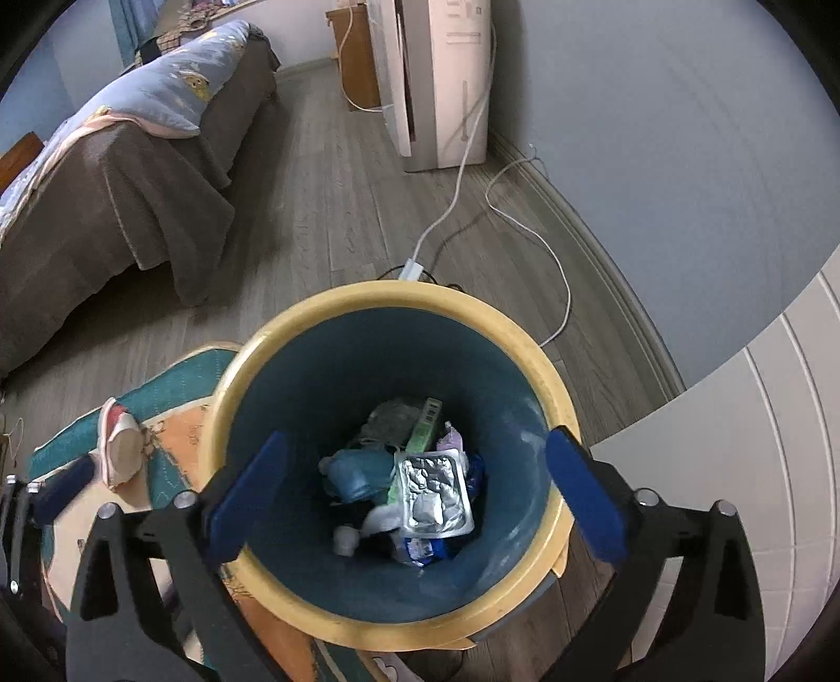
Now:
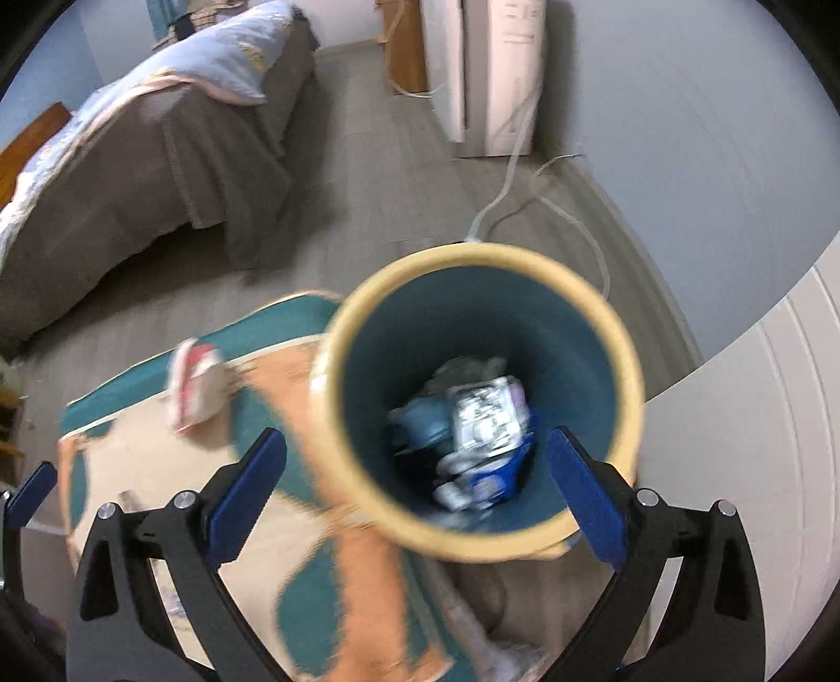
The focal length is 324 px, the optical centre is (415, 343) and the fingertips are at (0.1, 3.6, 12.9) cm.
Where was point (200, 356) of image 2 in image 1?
[115, 418]
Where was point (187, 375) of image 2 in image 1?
[107, 436]
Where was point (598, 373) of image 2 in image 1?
[533, 421]
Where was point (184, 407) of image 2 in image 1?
[109, 467]
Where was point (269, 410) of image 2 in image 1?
[181, 472]
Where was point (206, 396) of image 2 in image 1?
[120, 459]
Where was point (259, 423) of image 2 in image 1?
[173, 485]
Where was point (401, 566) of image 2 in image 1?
[308, 641]
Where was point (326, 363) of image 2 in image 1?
[210, 433]
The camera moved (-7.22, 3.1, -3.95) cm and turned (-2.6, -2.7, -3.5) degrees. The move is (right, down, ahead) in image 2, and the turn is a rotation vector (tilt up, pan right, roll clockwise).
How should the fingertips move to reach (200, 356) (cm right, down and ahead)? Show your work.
Same point in image 1: (115, 418)
Lens distortion: too large to triangulate
Depth ≈ 25.2 cm
Right of the camera ≈ -20.0 cm
Down from the camera ≈ 1.2 cm
From the fingertips = (right, down, depth) − fingertips = (-20.0, 1.2, 25.2) − (0.1, 3.6, 12.9) = (-20.1, -2.4, 12.3) cm
Is that point where the fingertips would close? no
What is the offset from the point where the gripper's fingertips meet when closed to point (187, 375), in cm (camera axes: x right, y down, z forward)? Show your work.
Same point in image 1: (107, 436)
Lens distortion: too large to triangulate
Depth ≈ 25.2 cm
Right of the camera ≈ -21.8 cm
Down from the camera ≈ 3.1 cm
From the fingertips = (right, down, depth) − fingertips = (-21.8, 3.1, 25.2) − (0.1, 3.6, 12.9) = (-21.9, -0.5, 12.3) cm
Is that point where the fingertips would close? no
